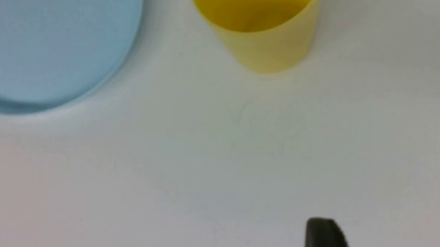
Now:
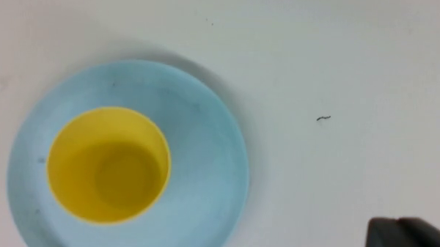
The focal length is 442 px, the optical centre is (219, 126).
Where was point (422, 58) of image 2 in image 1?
out of view
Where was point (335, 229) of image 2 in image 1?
[336, 24]
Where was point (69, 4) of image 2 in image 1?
out of view
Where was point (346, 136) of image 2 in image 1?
out of view
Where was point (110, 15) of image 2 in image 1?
out of view
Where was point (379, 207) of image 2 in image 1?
out of view
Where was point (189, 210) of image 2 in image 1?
[174, 55]
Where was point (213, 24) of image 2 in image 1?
out of view
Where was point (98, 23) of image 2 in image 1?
out of view
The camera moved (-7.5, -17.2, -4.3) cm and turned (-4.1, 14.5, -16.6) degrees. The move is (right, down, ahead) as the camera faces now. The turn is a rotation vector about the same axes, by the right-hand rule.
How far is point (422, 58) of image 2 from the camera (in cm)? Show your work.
Match in image 1: out of view, so can't triangulate
Depth by eye ≈ 41.9 cm
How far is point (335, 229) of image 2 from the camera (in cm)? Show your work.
Match in image 1: (336, 24)
Lens distortion: small
Corrected for the turn = (336, 24) rotated by (4.1, -14.5, 16.6) degrees = (252, 17)
Shift in y = 17 − 229 = -212 px
Pixels from centre = 17 − 126 = -109 px
Depth = (focal length × move down − pixels from centre × move ahead) ÷ shift = (442 × (-17.2) − (-109) × (-4.3)) ÷ (-212) = (-7602.4 − 468.7) ÷ (-212) = -8071.1 ÷ (-212) = 38.1 cm
